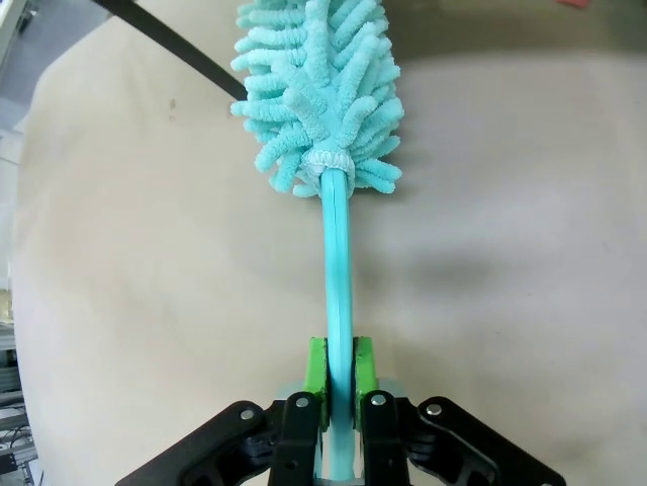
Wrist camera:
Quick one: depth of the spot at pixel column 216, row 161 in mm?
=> 241
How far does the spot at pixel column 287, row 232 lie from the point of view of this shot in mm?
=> 220
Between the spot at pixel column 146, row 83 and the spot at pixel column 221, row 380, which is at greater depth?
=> spot at pixel column 146, row 83
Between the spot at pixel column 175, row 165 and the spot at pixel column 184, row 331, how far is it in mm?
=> 123
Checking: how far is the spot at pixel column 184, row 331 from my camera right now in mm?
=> 244
